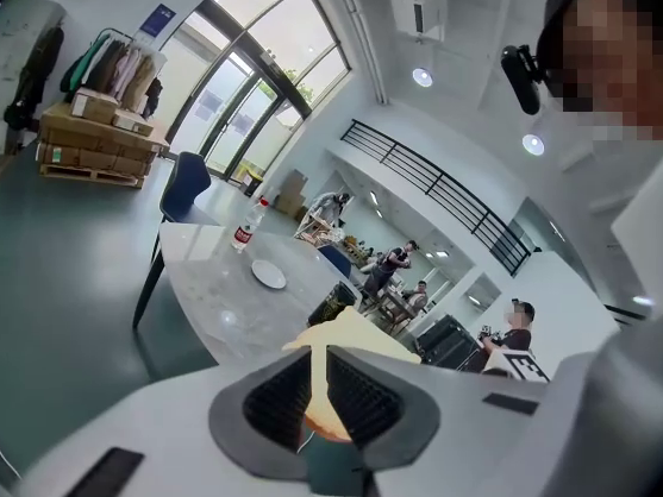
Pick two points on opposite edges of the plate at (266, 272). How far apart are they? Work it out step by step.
Real size ~ 15.3 cm
Opposite edges: (255, 260), (282, 287)
Size in the image = sqrt((282 - 255)**2 + (287 - 260)**2) = 38 px
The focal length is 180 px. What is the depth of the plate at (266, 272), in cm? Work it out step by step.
Distance = focal length * real size / size in the image = 180 * 15.3 / 38 = 72.5 cm
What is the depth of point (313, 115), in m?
3.896
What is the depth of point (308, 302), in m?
0.734
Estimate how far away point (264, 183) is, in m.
4.399
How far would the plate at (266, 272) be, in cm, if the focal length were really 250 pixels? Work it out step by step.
Distance = focal length * real size / size in the image = 250 * 15.3 / 38 = 100.7 cm
